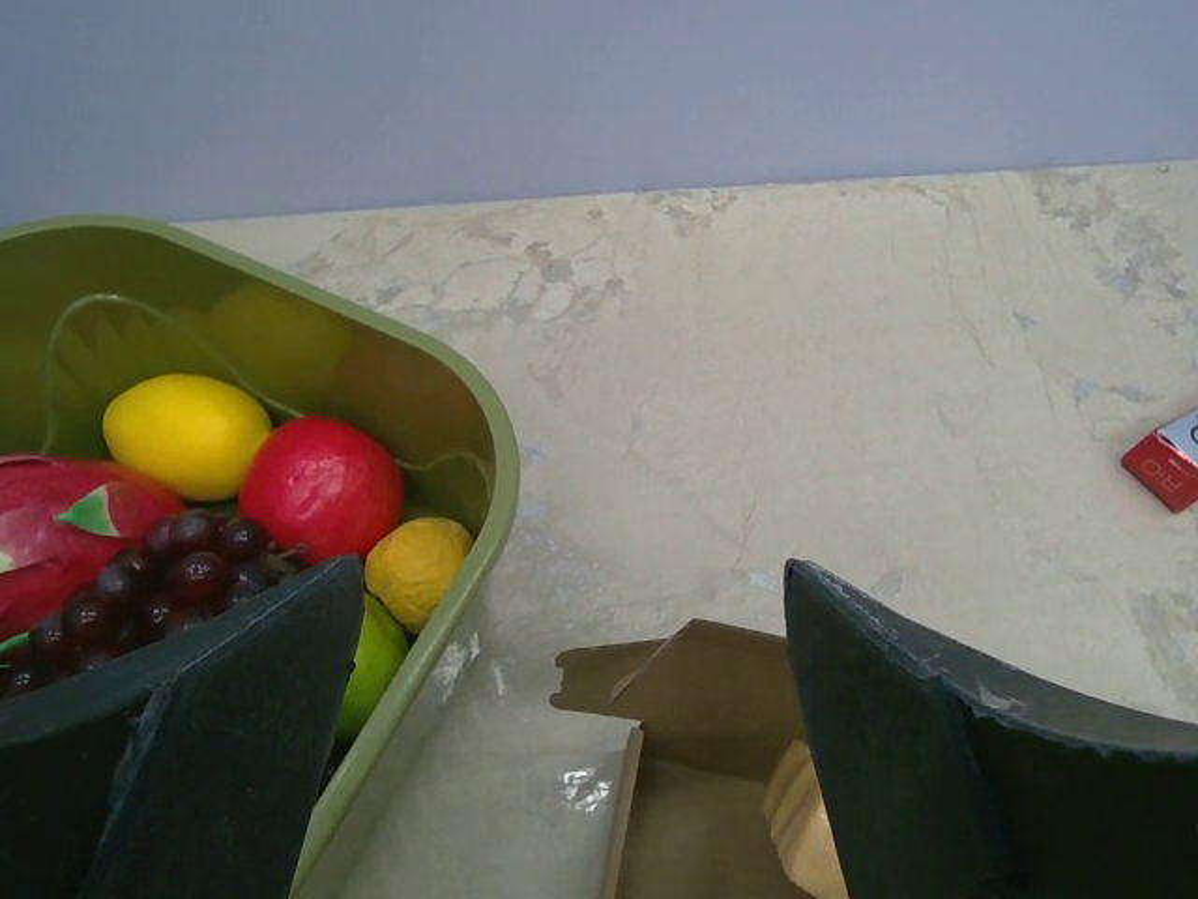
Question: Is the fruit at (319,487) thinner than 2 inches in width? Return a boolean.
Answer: False

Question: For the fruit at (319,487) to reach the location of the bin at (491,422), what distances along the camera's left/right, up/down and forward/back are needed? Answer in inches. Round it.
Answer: Right 4 inches / up 1 inch / back 2 inches.

